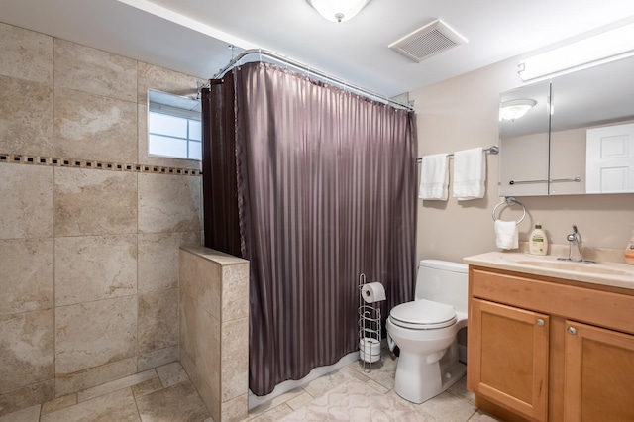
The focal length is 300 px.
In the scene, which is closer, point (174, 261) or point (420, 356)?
point (420, 356)

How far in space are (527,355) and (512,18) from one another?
1748 mm

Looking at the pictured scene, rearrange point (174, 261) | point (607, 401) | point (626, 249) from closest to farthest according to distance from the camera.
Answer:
point (607, 401), point (626, 249), point (174, 261)

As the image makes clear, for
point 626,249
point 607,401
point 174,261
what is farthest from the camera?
point 174,261

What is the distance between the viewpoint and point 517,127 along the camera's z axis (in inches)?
77.2

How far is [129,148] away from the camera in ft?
6.49

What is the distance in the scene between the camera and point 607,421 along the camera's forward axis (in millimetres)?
1228

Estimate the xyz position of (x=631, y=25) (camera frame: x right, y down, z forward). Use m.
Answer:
(1.64, -0.97, 1.55)

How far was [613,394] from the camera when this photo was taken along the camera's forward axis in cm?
121

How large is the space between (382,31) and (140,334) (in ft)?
8.16

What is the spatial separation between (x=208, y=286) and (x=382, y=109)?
1.79 metres

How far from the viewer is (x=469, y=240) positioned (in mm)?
2250

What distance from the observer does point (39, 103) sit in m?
1.70

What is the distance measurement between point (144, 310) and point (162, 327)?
19 centimetres

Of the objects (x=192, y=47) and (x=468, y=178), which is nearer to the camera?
(x=192, y=47)

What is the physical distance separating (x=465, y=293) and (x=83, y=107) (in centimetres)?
274

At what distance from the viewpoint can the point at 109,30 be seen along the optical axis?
1661 millimetres

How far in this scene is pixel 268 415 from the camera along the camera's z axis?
164 centimetres

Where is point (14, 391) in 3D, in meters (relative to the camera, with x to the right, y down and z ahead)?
(-1.68, 1.00, 1.65)

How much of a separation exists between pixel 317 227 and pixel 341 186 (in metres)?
0.34

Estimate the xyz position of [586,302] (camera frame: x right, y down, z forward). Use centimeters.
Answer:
(117, 40, 129)

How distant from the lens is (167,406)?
5.59 feet

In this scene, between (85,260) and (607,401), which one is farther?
(85,260)
